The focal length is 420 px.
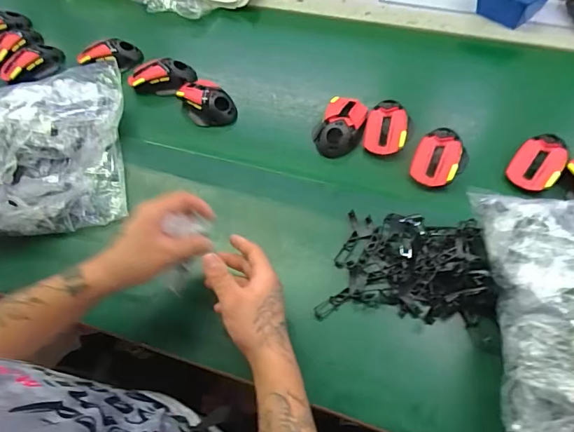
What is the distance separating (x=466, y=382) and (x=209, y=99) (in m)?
0.556

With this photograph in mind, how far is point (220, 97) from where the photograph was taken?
70.3cm

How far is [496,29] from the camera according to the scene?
2.516 ft

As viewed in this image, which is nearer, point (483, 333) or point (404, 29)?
point (483, 333)

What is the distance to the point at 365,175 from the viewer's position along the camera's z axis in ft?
2.106

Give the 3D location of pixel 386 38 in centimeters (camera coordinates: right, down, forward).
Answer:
(19.5, -34.5, 81.4)

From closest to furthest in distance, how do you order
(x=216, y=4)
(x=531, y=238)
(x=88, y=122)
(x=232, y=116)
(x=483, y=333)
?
(x=531, y=238)
(x=483, y=333)
(x=88, y=122)
(x=232, y=116)
(x=216, y=4)

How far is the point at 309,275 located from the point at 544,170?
1.190ft

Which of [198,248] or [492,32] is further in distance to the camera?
[492,32]

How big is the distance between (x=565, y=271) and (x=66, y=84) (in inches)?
27.89

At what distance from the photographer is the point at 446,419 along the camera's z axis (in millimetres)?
472

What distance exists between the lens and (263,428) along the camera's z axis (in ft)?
1.314

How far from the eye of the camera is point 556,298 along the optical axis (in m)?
0.404

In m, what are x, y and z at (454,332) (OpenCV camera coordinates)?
(0.206, 0.143, 0.514)

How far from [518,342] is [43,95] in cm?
70.3

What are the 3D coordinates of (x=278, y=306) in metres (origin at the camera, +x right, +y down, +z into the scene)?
(-0.009, 0.097, 0.452)

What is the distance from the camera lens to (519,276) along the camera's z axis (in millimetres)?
442

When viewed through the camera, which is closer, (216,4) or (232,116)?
(232,116)

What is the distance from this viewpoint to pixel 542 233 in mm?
441

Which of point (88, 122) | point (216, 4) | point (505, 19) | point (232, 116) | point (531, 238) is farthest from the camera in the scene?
point (216, 4)

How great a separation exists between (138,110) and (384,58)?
47.2cm

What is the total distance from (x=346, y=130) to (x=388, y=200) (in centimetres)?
13.4

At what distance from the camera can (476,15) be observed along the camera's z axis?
78.5cm
